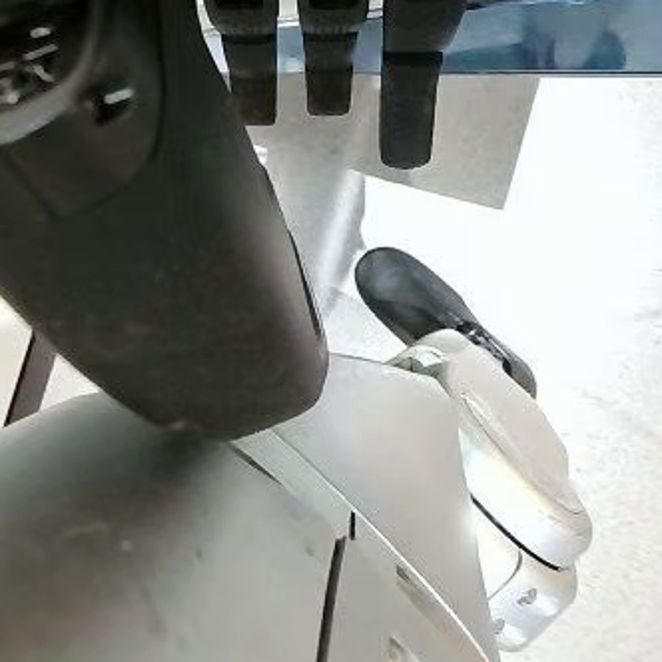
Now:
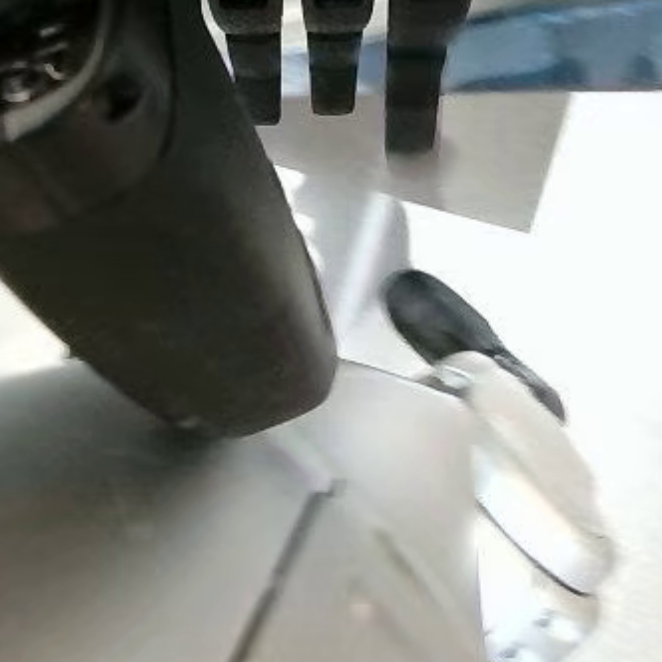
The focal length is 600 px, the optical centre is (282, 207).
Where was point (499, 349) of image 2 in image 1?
[471, 325]
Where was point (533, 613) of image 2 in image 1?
[515, 591]
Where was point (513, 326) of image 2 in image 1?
[479, 298]
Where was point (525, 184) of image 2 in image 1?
[495, 162]
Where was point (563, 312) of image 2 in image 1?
[531, 287]
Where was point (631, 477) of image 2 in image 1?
[595, 444]
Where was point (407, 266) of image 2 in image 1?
[380, 245]
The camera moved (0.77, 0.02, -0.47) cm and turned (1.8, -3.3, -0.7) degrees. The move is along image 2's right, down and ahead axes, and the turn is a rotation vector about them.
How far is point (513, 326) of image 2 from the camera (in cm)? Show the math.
In image 1: (479, 298)
Lens distortion: small
With the camera's turn undone = (479, 298) rotated by (-1.8, 3.3, 0.7) degrees = (518, 322)
Shift in x = 518 − 513 = 5 px, too small to triangulate
Estimated depth ≈ 60.7 cm
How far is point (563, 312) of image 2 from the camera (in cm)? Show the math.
In image 1: (531, 287)
Lens distortion: small
With the camera's turn undone = (531, 287) rotated by (-1.8, 3.3, 0.7) degrees = (573, 312)
Shift in x = 573 − 563 = 10 px
Pixels from centre = 573 − 282 = 291 px
Depth = (focal length × move right − pixels from centre × move ahead) / shift = (600 × 0.77 − 291 × (-0.47)) / 10 = (462 − (-136.77)) / 10 = 598.77 / 10 = 59.9 cm
